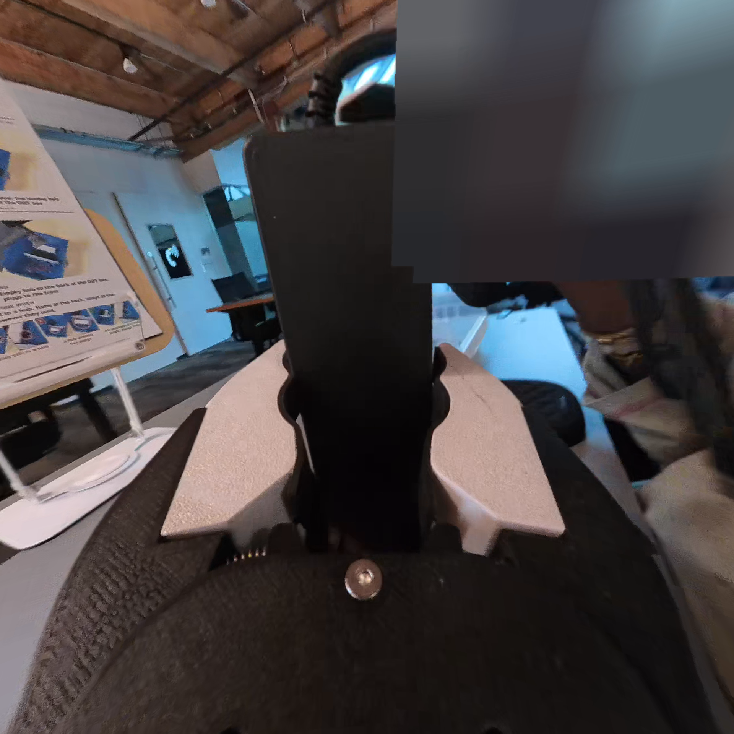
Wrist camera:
At what distance from the camera does the instruction board near 59,258 appear?
41.5 cm
If I'm looking through this camera, how far away is the flat black hub near 337,258?
8.5 cm
I want to know how far the point at 186,49 is from the camera.
312.0 cm
Guess how far the point at 414,345 is from the lens.
9.6 cm
The point at 7,349 or the point at 304,61: which one is farther away from the camera?
the point at 304,61
How far off is the point at 133,325 from whoever took this picture?
46.5 cm
Which one is more distant from the lens: the point at 530,327 or the point at 632,377?
the point at 530,327
